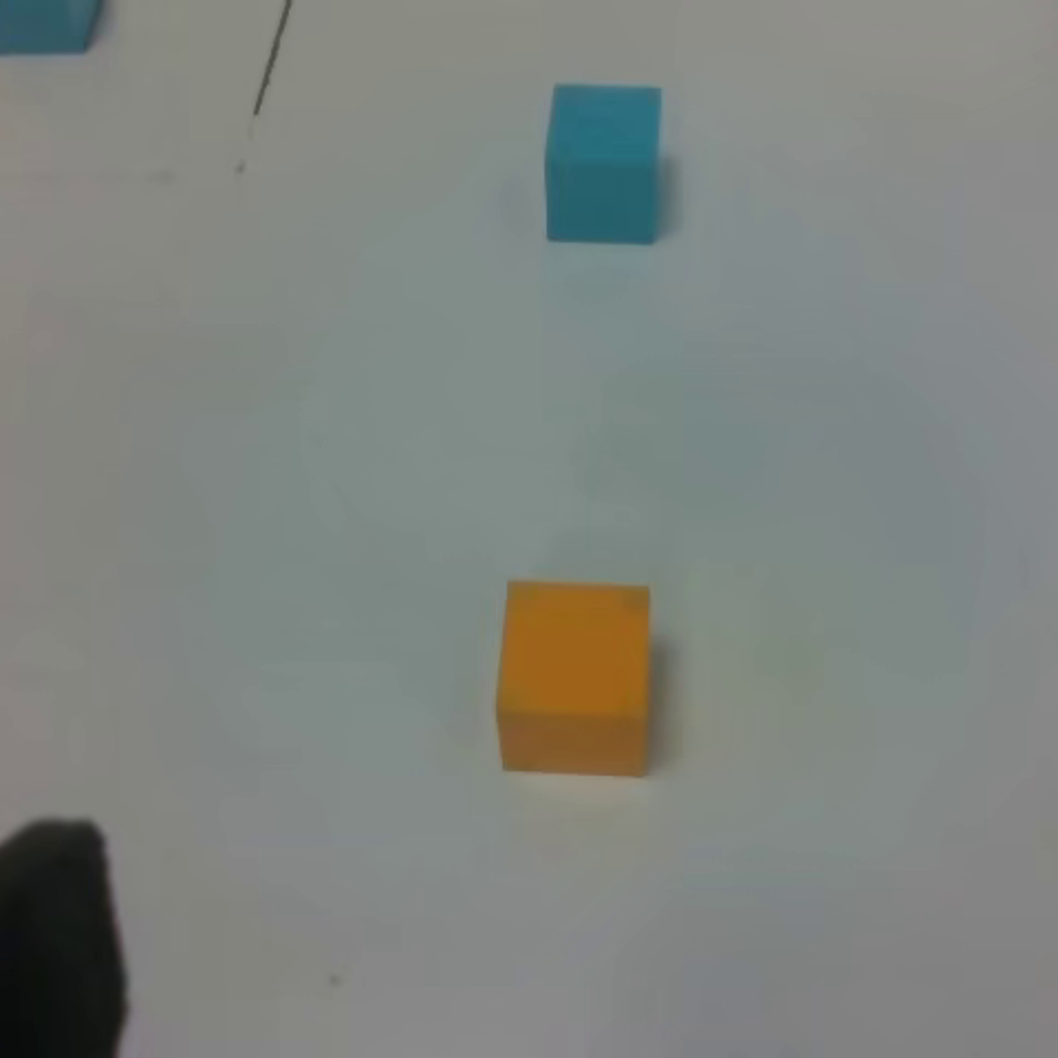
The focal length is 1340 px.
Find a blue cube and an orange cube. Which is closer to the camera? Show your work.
Blue cube: at (607, 162), depth ≈ 48.1 cm
Orange cube: at (576, 677), depth ≈ 35.7 cm
Depths: 35.7 < 48.1
Closer: orange cube
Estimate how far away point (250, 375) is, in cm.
47.3
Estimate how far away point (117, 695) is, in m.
0.399
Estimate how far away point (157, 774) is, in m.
0.384
